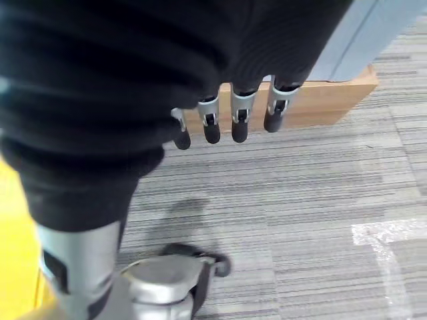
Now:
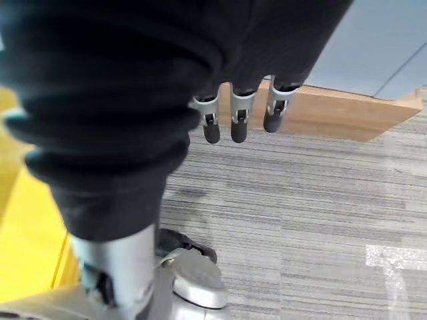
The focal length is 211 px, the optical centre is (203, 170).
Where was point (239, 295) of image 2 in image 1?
[236, 303]
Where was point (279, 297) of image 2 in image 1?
[276, 296]
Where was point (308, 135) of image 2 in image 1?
hidden
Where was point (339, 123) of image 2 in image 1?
[304, 111]
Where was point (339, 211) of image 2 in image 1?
[320, 197]
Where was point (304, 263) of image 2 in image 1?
[295, 256]
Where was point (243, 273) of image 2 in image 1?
[238, 279]
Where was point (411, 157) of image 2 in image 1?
[380, 131]
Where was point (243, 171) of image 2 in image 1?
[220, 174]
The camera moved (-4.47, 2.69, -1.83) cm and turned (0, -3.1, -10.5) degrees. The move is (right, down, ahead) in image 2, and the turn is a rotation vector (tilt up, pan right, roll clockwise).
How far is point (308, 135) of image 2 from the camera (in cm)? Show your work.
In image 1: hidden, so can't triangulate
Depth by eye ≈ 74.9 cm
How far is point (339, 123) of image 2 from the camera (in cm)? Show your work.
In image 1: (304, 111)
Lens distortion: small
Corrected for the turn = (304, 111) rotated by (0, 3.1, 10.5) degrees = (328, 130)
Disparity in x = 328 − 339 = -11 px
Pixels from centre = 328 − 203 = 125 px
Depth = (focal length × move right − pixels from centre × move ahead) / disparity = (211 × (-4.47) − 125 × (-1.83)) / (-11) = (-943.17 − (-228.75)) / (-11) = -714.42 / (-11) = 64.9 cm
